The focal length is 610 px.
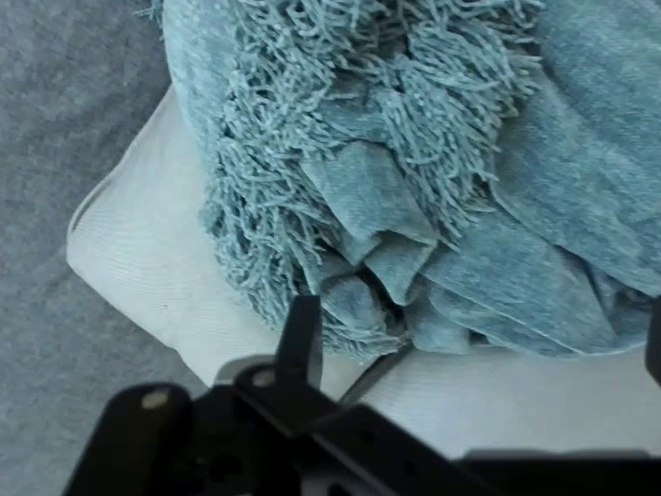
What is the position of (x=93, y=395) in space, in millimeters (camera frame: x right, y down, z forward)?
(-354, 223, 941)

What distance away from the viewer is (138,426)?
103 mm

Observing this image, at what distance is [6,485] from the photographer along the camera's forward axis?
3.436ft

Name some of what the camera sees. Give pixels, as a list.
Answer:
- blanket [615,141]

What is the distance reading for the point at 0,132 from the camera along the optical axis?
778 mm

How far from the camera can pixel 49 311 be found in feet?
2.898

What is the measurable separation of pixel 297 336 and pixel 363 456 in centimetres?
5.2

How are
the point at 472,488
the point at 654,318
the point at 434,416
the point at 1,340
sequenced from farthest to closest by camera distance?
the point at 1,340
the point at 434,416
the point at 654,318
the point at 472,488

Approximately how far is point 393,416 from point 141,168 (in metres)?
0.392

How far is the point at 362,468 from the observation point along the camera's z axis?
0.085m

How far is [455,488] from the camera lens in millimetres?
80

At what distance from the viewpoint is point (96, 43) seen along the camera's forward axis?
0.713 metres

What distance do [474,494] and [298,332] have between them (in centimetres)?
6.7

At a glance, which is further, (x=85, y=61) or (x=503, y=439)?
(x=85, y=61)

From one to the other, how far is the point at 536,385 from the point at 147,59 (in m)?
0.556

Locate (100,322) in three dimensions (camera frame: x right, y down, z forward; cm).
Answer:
(-32.0, 10.5, 87.7)

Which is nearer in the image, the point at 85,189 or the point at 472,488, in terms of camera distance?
the point at 472,488

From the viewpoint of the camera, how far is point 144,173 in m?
0.647
